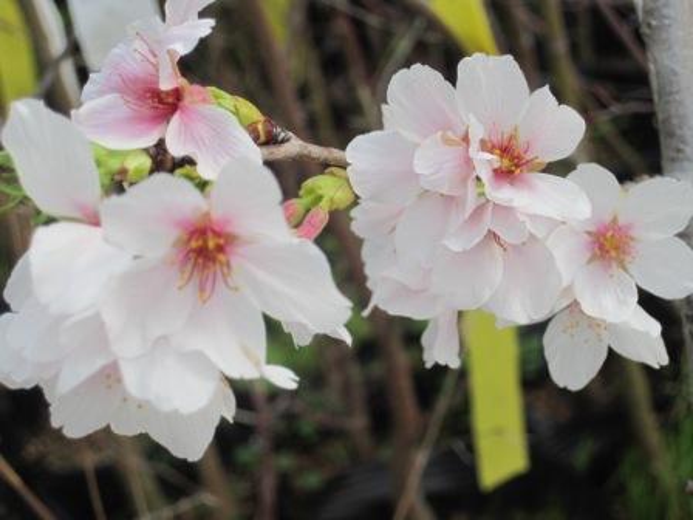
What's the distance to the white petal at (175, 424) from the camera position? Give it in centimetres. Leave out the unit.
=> 25.9
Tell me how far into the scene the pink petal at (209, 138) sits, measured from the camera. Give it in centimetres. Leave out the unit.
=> 24.3
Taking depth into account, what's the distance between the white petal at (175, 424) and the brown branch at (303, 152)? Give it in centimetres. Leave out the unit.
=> 5.0
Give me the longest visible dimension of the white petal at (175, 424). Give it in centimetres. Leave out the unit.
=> 2.0
